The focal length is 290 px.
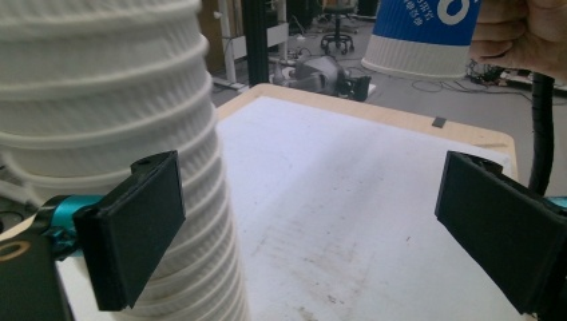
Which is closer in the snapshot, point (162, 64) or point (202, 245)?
point (162, 64)

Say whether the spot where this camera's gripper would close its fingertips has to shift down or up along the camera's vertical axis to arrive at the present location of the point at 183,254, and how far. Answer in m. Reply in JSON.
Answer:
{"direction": "down", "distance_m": 0.034}

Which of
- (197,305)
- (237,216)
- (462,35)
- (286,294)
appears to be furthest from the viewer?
(237,216)

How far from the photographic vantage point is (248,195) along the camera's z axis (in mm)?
409

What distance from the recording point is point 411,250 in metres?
0.330

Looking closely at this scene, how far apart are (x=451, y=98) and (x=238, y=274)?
92.43 inches

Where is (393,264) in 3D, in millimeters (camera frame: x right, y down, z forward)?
(120, 114, 316)

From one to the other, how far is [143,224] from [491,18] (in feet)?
0.996

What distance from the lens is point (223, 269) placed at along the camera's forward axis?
15.8 cm

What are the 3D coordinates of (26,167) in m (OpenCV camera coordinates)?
(-0.083, 0.002, 0.093)

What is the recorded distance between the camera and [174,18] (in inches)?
3.41

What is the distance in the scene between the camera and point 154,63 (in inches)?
3.38

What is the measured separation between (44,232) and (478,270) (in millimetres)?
371

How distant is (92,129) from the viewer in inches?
3.32

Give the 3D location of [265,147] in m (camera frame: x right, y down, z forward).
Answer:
(-0.032, -0.022, 0.511)

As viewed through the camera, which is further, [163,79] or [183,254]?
[183,254]

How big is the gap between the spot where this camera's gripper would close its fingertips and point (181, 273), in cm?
7.2

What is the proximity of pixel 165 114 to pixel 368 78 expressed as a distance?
2007mm

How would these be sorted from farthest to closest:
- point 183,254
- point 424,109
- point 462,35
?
point 424,109, point 462,35, point 183,254

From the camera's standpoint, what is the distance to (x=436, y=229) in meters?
0.354

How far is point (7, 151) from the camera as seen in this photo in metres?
0.092

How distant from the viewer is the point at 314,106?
660 mm

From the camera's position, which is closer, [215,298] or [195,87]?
[195,87]

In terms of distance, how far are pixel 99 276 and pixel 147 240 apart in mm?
14

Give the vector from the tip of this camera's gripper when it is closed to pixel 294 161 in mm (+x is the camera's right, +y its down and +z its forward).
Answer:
(9, -6, 363)

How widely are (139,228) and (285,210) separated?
0.320 metres

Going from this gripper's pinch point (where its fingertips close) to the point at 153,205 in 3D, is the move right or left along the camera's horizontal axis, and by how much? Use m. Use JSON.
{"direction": "left", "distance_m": 0.044}
